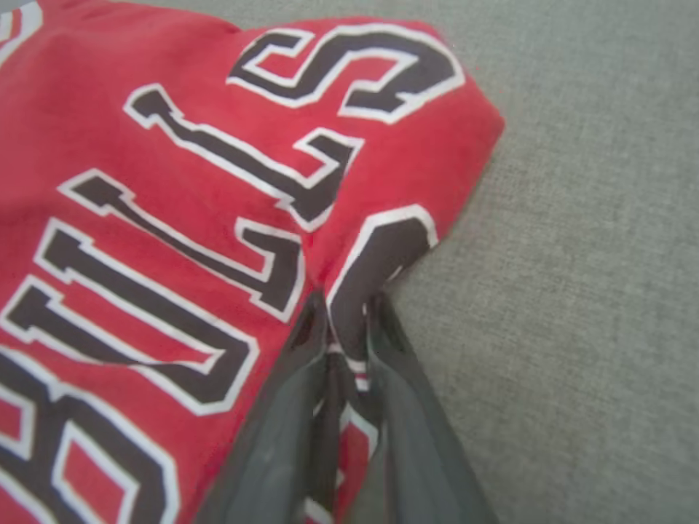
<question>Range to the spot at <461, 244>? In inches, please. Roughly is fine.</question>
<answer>Around 4 in.</answer>
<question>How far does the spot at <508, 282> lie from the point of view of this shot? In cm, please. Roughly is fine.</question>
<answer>Estimated at 9 cm.</answer>
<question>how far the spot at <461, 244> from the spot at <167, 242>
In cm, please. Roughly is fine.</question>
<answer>Roughly 8 cm in a straight line.</answer>
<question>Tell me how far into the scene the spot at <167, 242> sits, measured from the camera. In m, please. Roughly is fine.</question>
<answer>That's 0.10 m.</answer>
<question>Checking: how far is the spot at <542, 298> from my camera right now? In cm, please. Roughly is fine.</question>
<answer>I'd say 8 cm.</answer>
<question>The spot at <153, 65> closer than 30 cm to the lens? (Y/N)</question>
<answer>Y</answer>
